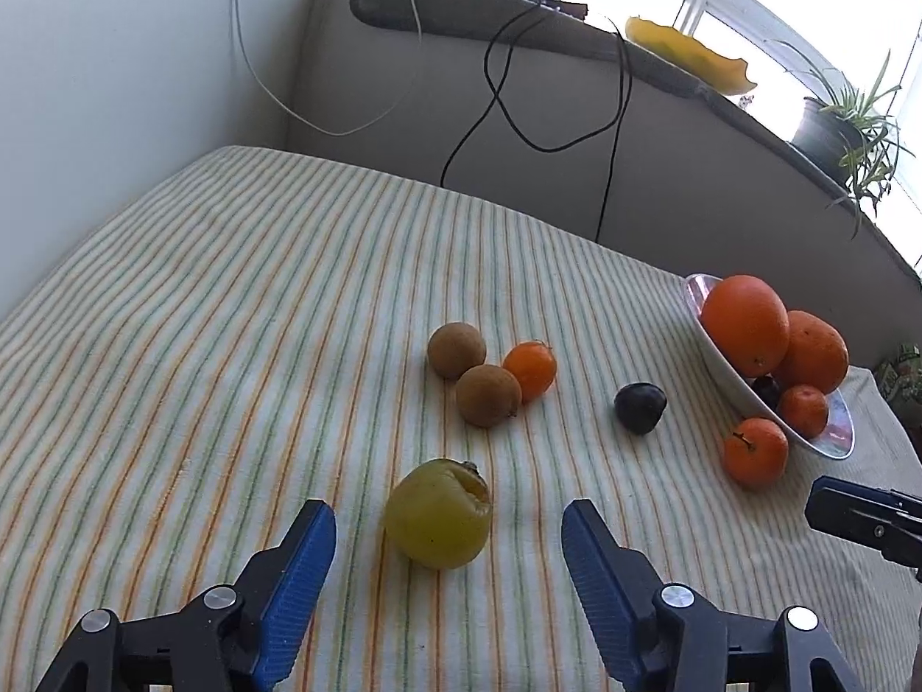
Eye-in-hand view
the yellow-green fruit near x=440, y=511 grip opening (centimeters)	3.1
real distance the dark fruit near x=640, y=404 to the yellow-green fruit near x=440, y=511 (centimeters)	12.6
farther from camera (the yellow-green fruit near x=440, y=511 vs the striped cloth)	striped cloth
